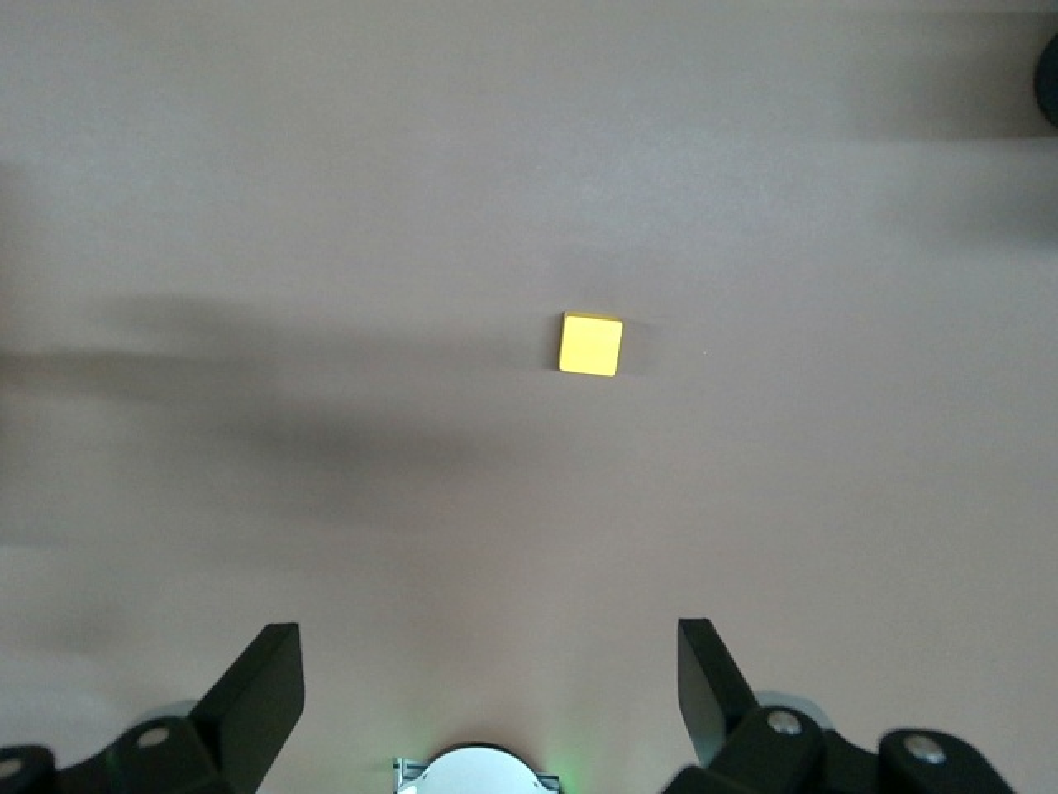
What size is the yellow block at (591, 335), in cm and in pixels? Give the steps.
Real span ≈ 5.0 cm
Endpoints: (587, 372), (594, 315)
Span in pixels = √((594 − 587)² + (372 − 315)²) = 57 px
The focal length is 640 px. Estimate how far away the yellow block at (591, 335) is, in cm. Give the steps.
Depth = focal length × real span ÷ span in pixels = 640 × 5.0 ÷ 57 = 56.1 cm
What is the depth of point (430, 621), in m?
0.68
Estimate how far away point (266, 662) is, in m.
0.13
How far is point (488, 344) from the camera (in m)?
0.61
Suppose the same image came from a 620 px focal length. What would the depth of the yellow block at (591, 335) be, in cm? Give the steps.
Depth = focal length × real span ÷ span in pixels = 620 × 5.0 ÷ 57 = 54.4 cm
